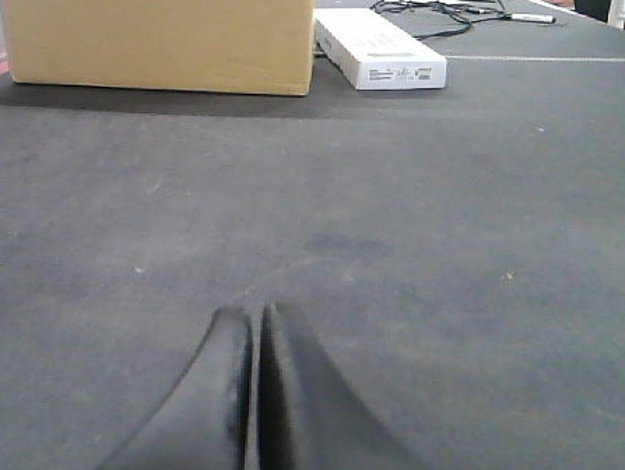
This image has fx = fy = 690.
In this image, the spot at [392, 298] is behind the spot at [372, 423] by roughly 41.3cm.
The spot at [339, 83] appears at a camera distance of 109.9cm.
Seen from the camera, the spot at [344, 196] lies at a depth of 66.8cm.
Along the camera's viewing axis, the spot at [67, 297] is 48.0cm out.
